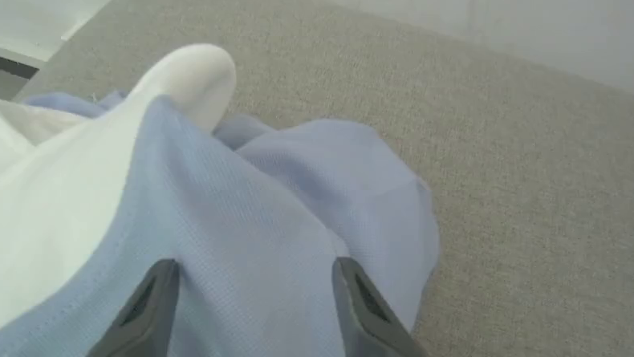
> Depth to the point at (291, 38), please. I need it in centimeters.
It's about 28.2 centimeters away.
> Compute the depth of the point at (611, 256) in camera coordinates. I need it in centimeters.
It's about 20.6 centimeters away.
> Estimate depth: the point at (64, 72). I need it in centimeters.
The camera is 25.2 centimeters from the point at (64, 72).
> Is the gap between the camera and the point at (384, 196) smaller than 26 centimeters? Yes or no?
Yes
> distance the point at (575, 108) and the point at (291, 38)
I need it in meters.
About 0.189 meters, straight-line.
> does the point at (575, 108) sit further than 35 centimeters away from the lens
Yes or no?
No
